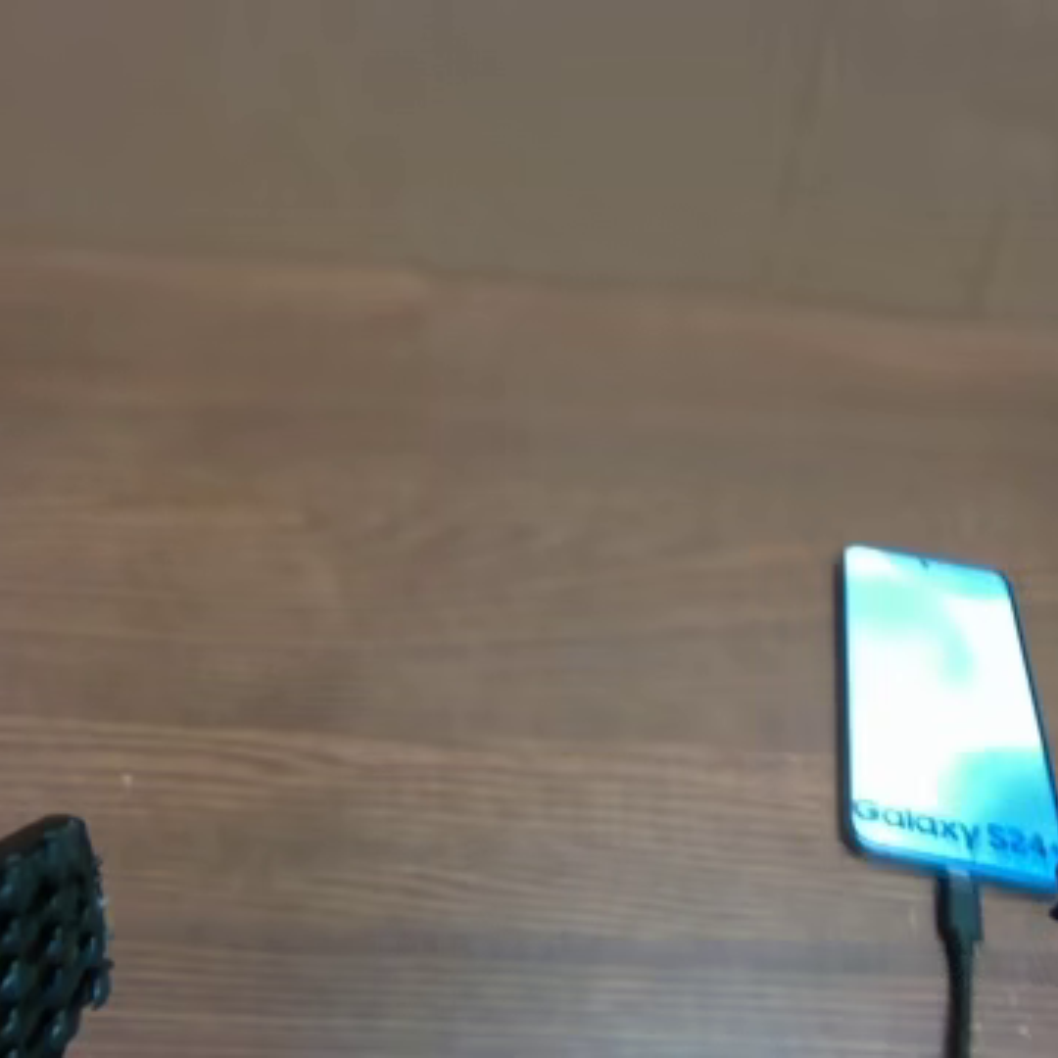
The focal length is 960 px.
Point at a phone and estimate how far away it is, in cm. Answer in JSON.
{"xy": [950, 789], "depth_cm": 33.5}
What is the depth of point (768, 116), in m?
0.569
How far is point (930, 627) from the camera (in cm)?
39.7
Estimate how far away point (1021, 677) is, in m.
0.380
